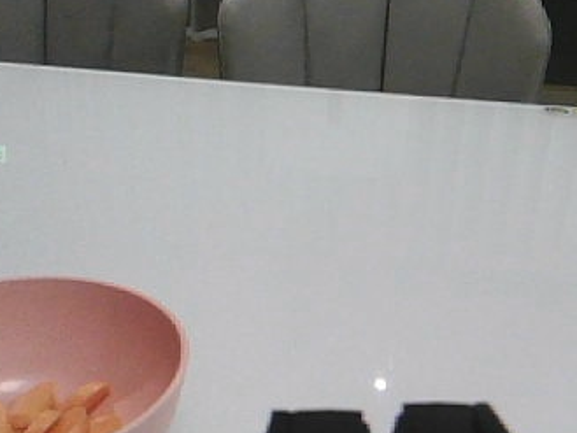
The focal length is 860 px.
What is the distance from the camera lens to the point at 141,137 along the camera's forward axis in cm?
76.4

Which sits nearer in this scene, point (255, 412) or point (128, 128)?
point (255, 412)

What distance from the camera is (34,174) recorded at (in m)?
0.679

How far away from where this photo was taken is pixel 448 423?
10.4 centimetres

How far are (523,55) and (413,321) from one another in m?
0.811

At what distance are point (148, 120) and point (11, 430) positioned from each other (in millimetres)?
462

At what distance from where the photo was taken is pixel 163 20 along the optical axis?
1.289 meters

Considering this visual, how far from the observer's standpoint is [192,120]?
0.815 m

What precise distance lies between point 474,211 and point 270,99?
30.9 cm

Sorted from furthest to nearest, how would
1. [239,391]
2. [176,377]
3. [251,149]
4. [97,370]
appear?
[251,149]
[239,391]
[97,370]
[176,377]

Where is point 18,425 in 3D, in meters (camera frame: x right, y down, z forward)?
(-0.116, 0.090, 0.384)

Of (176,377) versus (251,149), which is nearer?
(176,377)

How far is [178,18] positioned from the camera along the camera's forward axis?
128.7 cm

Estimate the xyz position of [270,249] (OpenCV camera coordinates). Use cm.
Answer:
(-1.2, 2.2, 58.1)

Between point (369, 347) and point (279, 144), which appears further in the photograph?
point (279, 144)

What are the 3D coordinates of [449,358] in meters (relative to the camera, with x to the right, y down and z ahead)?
(0.089, 0.078, 0.468)

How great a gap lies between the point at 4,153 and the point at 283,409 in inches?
15.51

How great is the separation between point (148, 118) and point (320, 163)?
7.21 inches

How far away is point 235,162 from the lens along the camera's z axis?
722mm

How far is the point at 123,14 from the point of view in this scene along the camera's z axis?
134.9 centimetres

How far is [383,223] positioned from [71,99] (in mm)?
378

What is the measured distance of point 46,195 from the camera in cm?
64.6

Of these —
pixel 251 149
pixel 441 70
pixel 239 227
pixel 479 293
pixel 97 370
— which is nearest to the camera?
pixel 97 370
